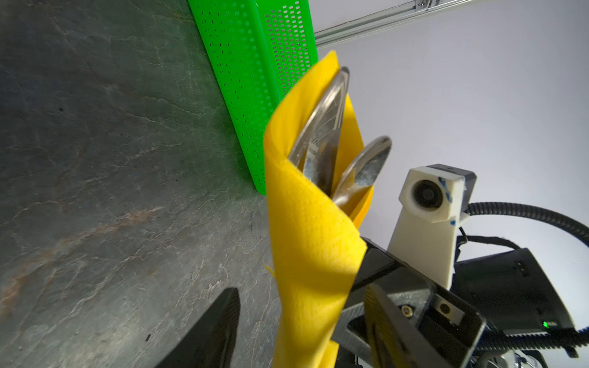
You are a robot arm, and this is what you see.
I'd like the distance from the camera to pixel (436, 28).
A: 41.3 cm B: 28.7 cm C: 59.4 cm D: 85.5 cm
C

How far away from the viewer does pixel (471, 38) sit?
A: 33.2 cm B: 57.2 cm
B

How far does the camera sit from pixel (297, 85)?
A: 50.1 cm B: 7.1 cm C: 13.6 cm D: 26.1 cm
B

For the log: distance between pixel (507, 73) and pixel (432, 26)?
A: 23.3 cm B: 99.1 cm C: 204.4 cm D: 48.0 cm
A

